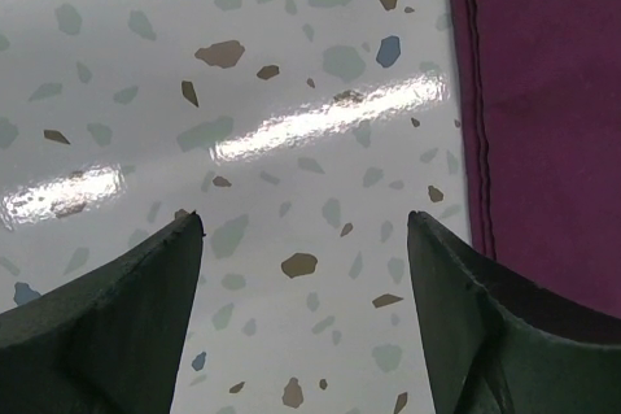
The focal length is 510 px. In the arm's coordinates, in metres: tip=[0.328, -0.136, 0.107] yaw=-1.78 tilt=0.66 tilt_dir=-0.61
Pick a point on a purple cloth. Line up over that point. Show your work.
Purple cloth: at (598, 14)
Where the gripper would land: (253, 139)
Offset right in the picture ≈ 0.190 m
Offset up in the picture ≈ 0.059 m
Picture right, in the arm's axes = (cos(yaw), sin(yaw)) = (cos(-1.78), sin(-1.78)) = (-0.208, -0.978)
Picture up, in the arm's axes = (-sin(yaw), cos(yaw)) = (0.978, -0.208)
Move = offset right × picture right + offset up × picture up = 0.190 × (-0.208, -0.978) + 0.059 × (0.978, -0.208) = (0.018, -0.198) m
New position = tip + move = (0.328, -0.136) + (0.018, -0.198) = (0.346, -0.334) m
Length of the move = √(0.018² + (-0.198)²) = 0.199 m
Lined up before the move (within 0.02 m)? 0.199 ≥ 0.02, so no
